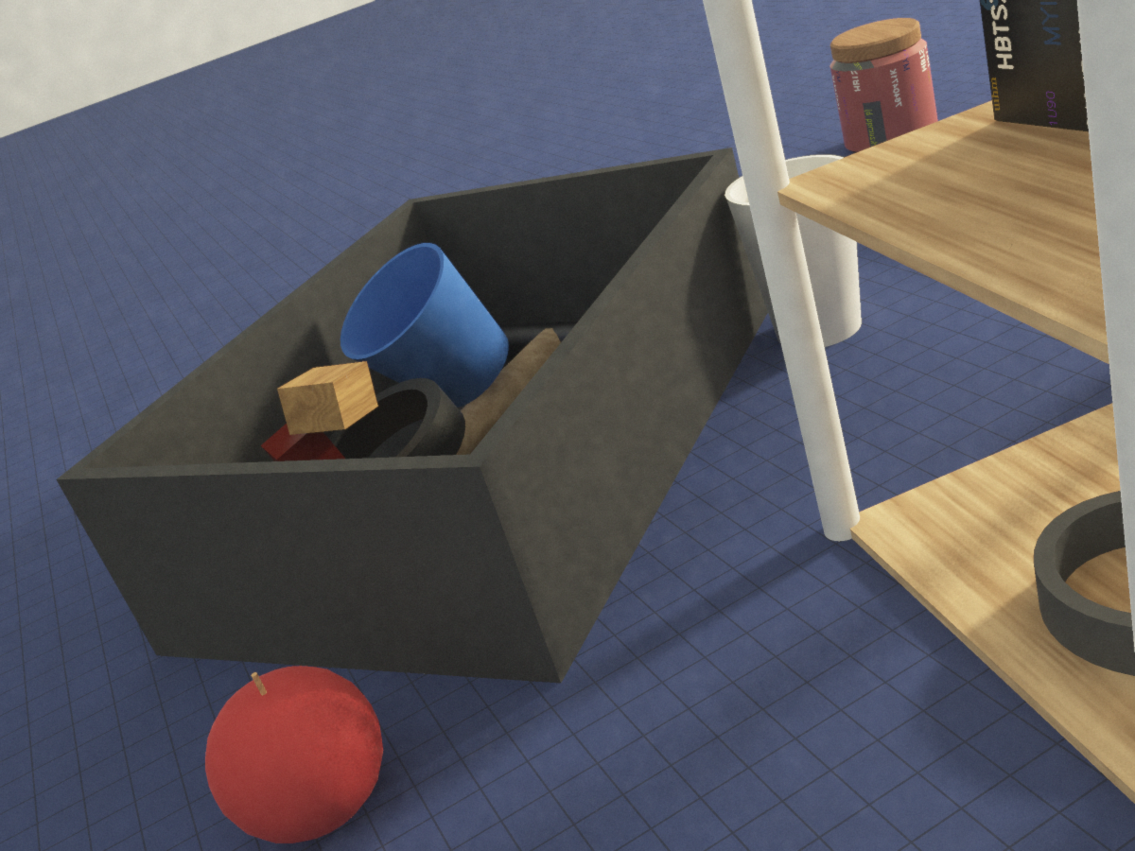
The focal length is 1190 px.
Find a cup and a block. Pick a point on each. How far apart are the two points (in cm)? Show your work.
Cup: at (437, 335), depth ~ 73.3 cm
Block: at (327, 398), depth ~ 64.5 cm
Gap in the image plane ~ 6.4 cm
Depth gap = 73.3 - 64.5 = 8.8 cm
Total distance = sqrt(gap in the image plane**2 + depth gap**2) = sqrt(6.4**2 + 8.8**2) = 10.9 cm
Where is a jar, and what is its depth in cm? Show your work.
Location: (881, 82)
Edges: (835, 92), (929, 75)
Apparent size = sqrt((929 - 835)**2 + (92 - 75)**2) = 96 px
True size ~ 7.9 cm
Depth = focal length * true size / apparent size = 1190 * 7.9 / 96 = 97.9 cm
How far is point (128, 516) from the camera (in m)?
0.61
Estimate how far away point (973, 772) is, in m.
0.44
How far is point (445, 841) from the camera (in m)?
0.48
